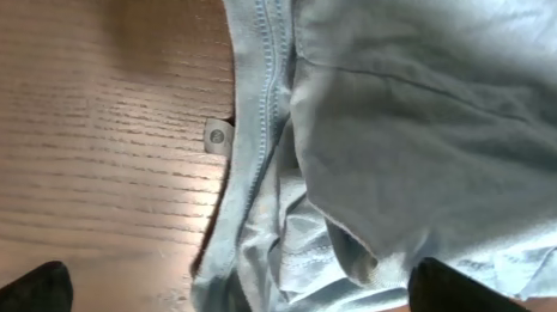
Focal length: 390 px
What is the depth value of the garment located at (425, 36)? About 15.9 cm from the camera.
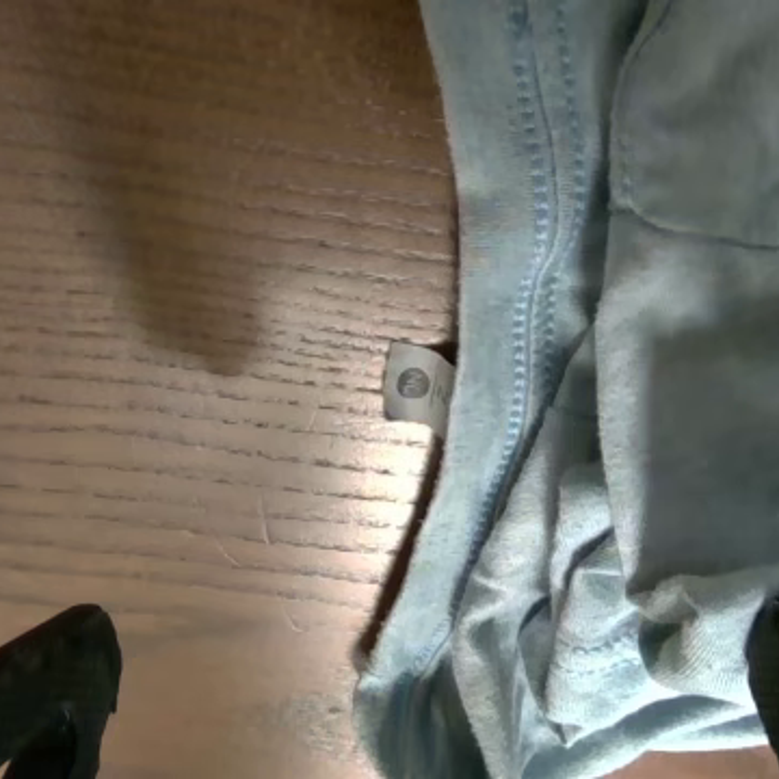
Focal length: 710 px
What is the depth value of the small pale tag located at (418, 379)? About 13.6 cm from the camera.
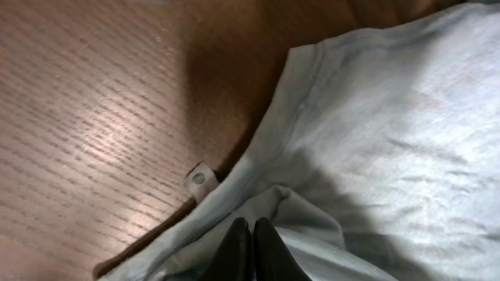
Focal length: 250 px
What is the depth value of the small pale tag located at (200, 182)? About 13.0 cm from the camera.
